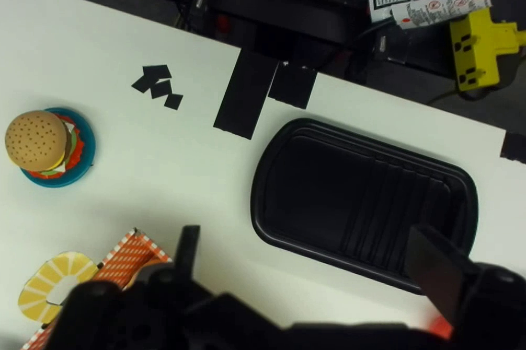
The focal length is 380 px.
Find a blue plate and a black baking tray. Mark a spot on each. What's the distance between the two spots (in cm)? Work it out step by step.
Blue plate: at (86, 156), depth ≈ 47.3 cm
Black baking tray: at (320, 193), depth ≈ 46.8 cm
Difference in the image plane ≈ 29.1 cm
Depth difference = 47.3 − 46.8 = 0.5 cm
Straight-line distance = √(difference in the image plane² + depth difference²) = √(29.1² + 0.5²) = 29.1 cm
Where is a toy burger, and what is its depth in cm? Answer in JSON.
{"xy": [35, 139], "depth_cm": 41.9}
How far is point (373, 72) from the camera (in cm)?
56.0
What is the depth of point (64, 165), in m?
0.459
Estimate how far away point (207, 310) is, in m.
0.094
